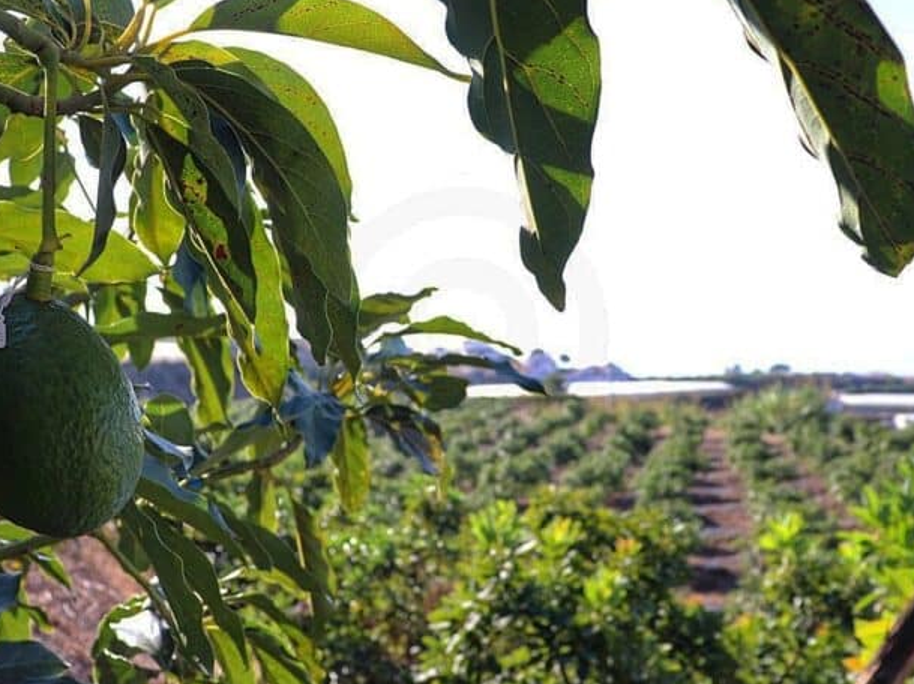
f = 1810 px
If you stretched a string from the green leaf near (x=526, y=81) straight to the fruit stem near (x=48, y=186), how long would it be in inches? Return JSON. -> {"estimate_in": 7.7}
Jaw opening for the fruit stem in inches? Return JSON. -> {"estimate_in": 0.3}
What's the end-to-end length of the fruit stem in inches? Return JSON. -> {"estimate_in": 4.1}
